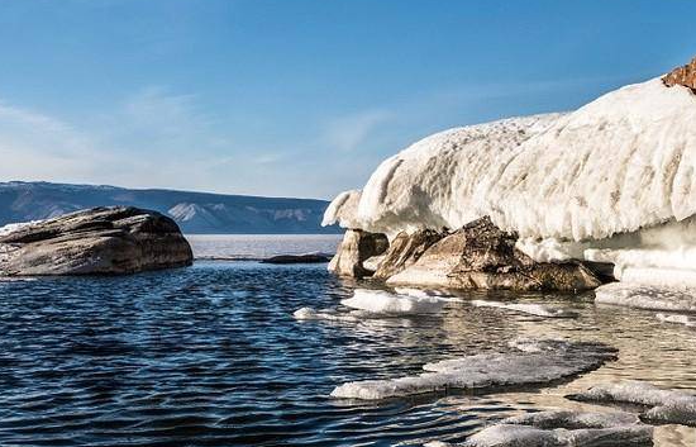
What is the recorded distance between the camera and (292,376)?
9.11 metres

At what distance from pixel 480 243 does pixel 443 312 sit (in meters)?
6.08

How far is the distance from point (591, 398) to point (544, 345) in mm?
3649

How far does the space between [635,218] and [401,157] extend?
9332 mm

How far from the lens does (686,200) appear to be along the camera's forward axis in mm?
16407

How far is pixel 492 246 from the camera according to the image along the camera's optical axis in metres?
21.9

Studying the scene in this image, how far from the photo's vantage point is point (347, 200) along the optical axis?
2775 cm

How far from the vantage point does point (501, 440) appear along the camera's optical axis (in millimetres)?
5741

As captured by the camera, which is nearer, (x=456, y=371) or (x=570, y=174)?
(x=456, y=371)

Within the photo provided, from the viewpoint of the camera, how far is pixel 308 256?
41944 millimetres

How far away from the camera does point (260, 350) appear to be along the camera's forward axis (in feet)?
37.0

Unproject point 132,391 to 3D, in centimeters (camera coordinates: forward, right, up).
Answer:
(832, -230, -182)

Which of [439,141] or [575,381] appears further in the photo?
[439,141]

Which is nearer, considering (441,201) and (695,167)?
(695,167)

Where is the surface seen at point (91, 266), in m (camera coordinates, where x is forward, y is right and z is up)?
(30.18, -9.84, -1.70)

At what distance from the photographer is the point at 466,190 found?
23352 mm

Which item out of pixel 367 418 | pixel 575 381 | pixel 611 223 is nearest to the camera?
pixel 367 418

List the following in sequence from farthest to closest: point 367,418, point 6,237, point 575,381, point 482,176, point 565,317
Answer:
point 6,237, point 482,176, point 565,317, point 575,381, point 367,418

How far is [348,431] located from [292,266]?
1230 inches

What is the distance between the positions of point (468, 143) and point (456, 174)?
1355 mm

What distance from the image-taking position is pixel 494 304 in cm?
1770

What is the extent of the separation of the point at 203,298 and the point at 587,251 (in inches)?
410

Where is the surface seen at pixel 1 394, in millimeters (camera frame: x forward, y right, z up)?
(8235, -3630, -1809)
